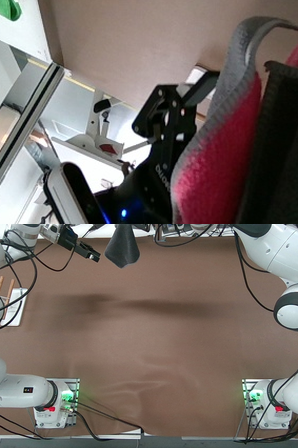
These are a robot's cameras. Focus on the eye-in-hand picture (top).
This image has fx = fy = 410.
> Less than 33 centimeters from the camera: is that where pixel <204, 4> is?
No.
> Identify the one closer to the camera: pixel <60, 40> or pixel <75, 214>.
Of pixel <60, 40> and pixel <75, 214>, the camera is closer to pixel <75, 214>.
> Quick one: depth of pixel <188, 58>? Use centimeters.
In camera coordinates, pixel <188, 58> has a depth of 93.5 centimeters.
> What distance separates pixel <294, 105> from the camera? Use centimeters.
Seen from the camera, pixel <294, 105> lies at a depth of 14.8 centimeters.
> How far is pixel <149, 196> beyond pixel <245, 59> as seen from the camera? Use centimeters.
Along the optical axis, pixel <149, 196> is offset behind pixel <245, 59> by 24.0 centimeters.
